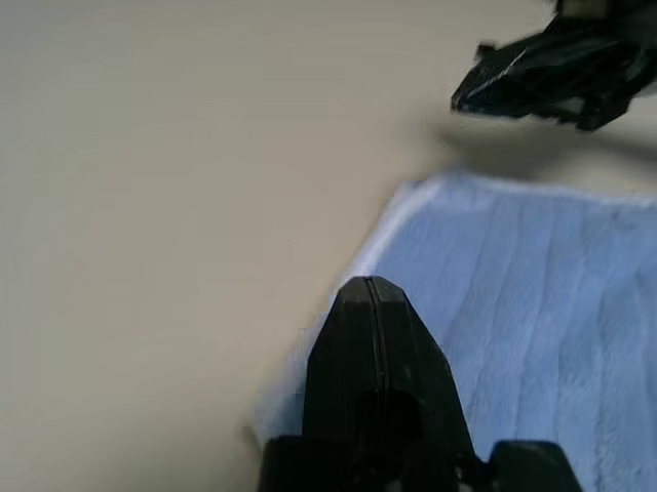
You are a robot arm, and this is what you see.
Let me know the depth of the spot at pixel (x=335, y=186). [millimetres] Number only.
221

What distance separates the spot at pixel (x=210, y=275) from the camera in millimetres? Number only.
176

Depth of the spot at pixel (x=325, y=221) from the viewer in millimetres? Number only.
202

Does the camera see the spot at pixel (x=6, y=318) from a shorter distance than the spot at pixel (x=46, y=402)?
No.

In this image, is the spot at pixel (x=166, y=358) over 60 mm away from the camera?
Yes.

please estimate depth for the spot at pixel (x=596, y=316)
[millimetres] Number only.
159

